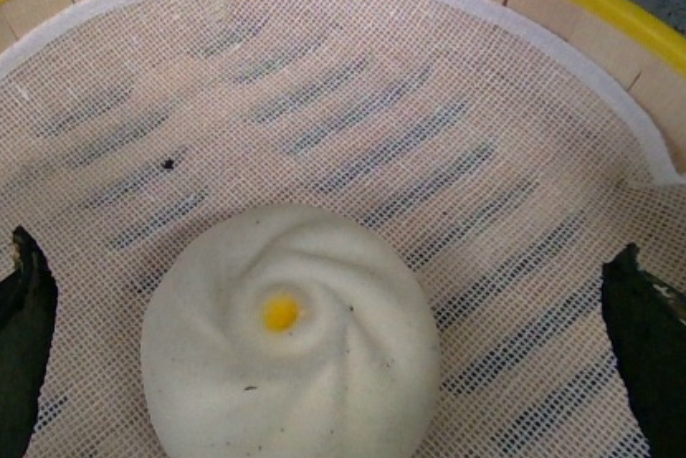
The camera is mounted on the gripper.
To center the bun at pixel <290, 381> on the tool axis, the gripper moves 4 mm to the left and 18 mm down.
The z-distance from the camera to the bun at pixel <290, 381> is 107 mm.
